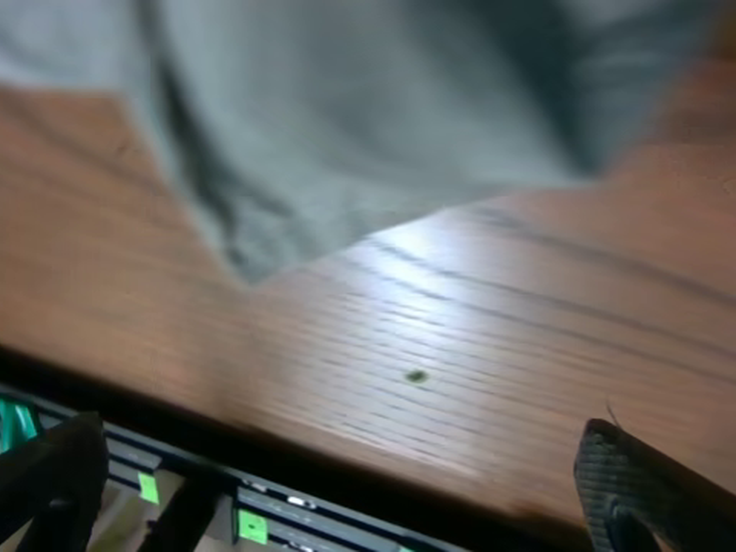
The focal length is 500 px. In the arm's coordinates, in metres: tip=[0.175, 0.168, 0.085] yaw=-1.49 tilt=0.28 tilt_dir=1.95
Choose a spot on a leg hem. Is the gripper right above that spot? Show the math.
Leg hem: at (362, 106)
Where the gripper would land: (417, 239)
Error right in the picture ≈ -0.020 m
Error up in the picture ≈ 0.046 m
Picture right, in the arm's axes = (cos(yaw), sin(yaw)) = (cos(-1.49), sin(-1.49)) = (0.081, -0.997)
Picture up, in the arm's axes = (-sin(yaw), cos(yaw)) = (0.997, 0.081)
Move = error right × picture right + error up × picture up = -0.020 × (0.081, -0.997) + 0.046 × (0.997, 0.081) = (0.044, 0.024) m
Goal = tip + move = (0.175, 0.168) + (0.044, 0.024) = (0.219, 0.192) m
Distance to move = √(0.044² + 0.024²) = 0.050 m
Lined up (within 0.02 m)? 0.050 ≥ 0.02, so no
